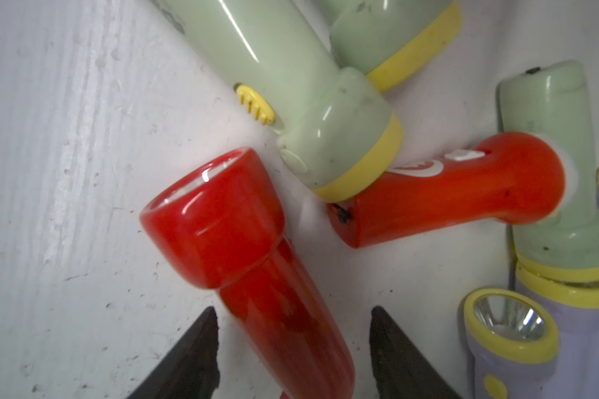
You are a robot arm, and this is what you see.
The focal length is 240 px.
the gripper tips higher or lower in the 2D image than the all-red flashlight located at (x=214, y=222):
lower
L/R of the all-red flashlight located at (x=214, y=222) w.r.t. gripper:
left
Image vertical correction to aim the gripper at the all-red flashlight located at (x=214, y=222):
up
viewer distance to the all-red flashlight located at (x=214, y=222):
73 mm
